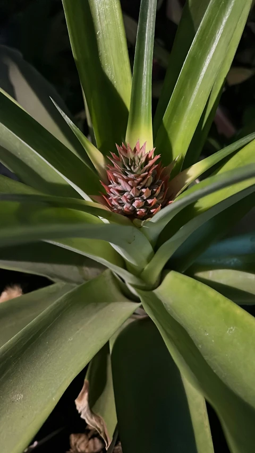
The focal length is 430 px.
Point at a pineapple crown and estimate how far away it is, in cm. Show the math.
Pixel: (136, 182)
Edge pixels: (137, 141), (141, 219)
Apparent size = √((141 - 137)² + (219 - 141)²) = 78 px
True size ≈ 6.8 cm
Distance from the camera = focal length × true size / apparent size = 430 × 6.8 / 78 = 37.5 cm
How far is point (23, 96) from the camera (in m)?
0.503
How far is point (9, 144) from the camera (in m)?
0.397
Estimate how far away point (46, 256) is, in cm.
44.6
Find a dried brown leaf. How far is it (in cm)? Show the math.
Pixel: (90, 414)
Edge pixels: (80, 391), (107, 447)
Apparent size = √((107 - 80)² + (447 - 391)²) = 62 px
True size ≈ 6.7 cm
Distance from the camera = focal length × true size / apparent size = 430 × 6.7 / 62 = 46.5 cm
